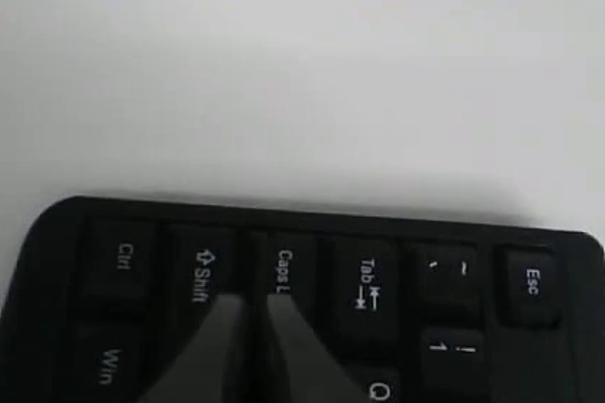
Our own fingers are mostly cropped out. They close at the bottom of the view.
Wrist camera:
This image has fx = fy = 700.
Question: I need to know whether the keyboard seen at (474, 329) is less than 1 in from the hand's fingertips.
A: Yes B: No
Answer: B

